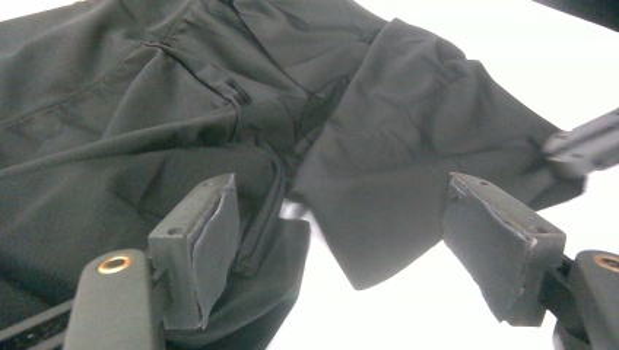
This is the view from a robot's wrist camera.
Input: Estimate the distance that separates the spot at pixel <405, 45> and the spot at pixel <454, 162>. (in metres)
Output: Approx. 0.109 m
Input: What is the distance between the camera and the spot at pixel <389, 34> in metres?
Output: Approx. 0.256 m
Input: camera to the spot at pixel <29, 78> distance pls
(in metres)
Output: Approx. 0.192 m
